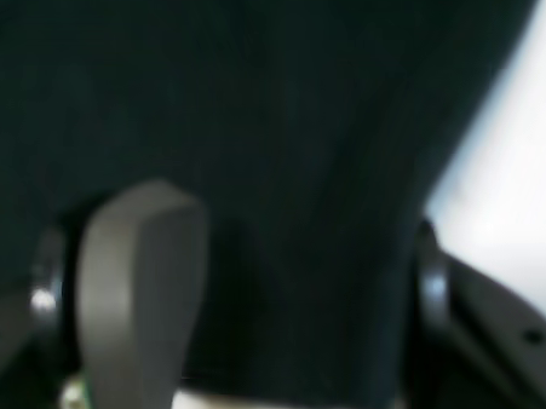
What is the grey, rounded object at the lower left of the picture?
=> Probably a gripper finger
Depth reading at the point at (517,202) (mm)? Tell me briefly.
=> The point at (517,202) sits about 137 mm away.
What is the depth value of the point at (536,62) (mm)? Tell me briefly.
=> It's 137 mm away.
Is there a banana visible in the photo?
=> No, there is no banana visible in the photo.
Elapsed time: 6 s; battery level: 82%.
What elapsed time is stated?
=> The stated elapsed time is 6 s.
How much distance separates the camera from the spot at (88,19) (mm)? Tell me briefly.
=> 198 mm.
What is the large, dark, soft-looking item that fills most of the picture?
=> A dark piece of fabric
